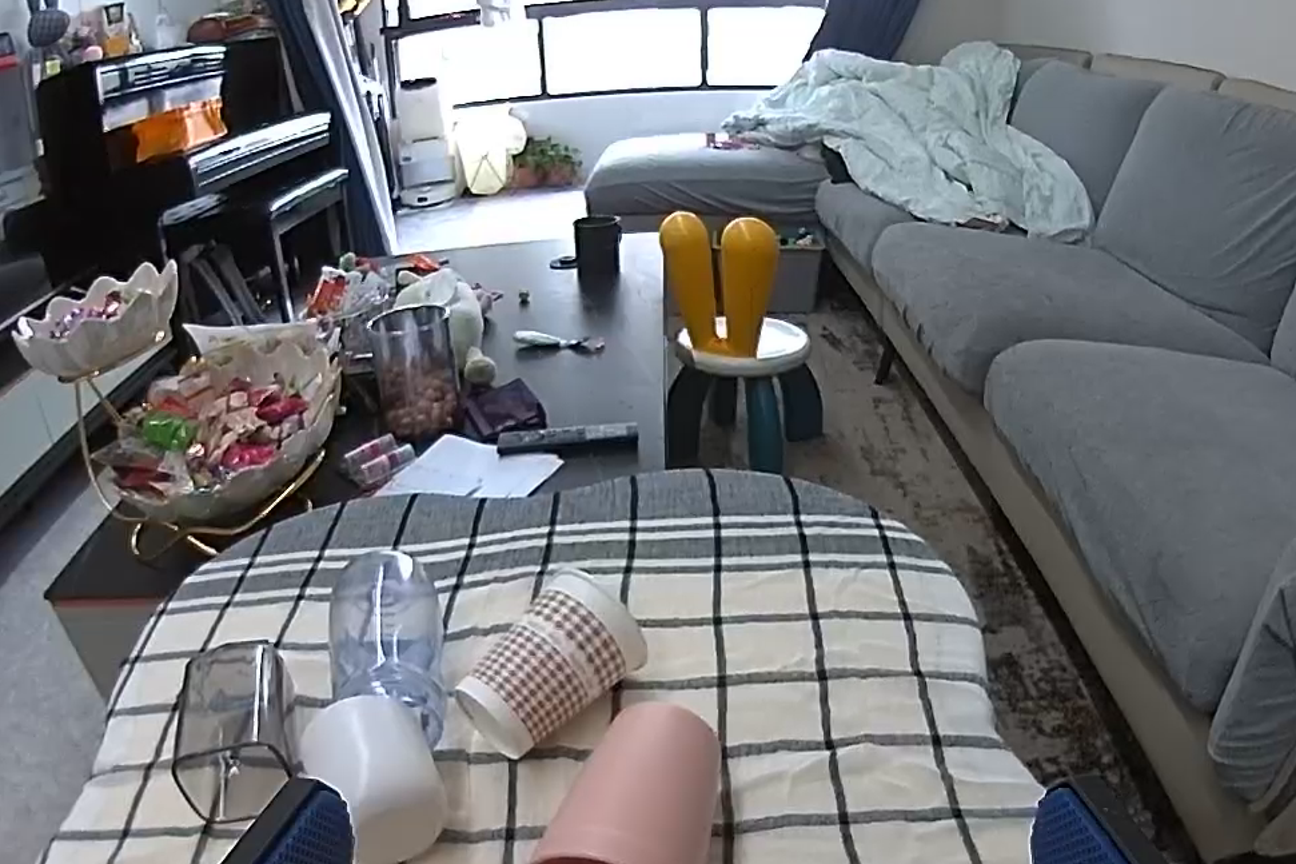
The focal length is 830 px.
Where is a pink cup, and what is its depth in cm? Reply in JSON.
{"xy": [623, 852], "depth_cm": 30.9}
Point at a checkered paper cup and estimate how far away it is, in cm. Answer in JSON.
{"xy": [579, 641], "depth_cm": 43.5}
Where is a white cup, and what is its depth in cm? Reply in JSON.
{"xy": [363, 743], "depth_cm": 36.8}
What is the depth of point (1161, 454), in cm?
86.0
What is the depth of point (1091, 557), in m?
0.895
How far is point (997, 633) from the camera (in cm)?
124.3
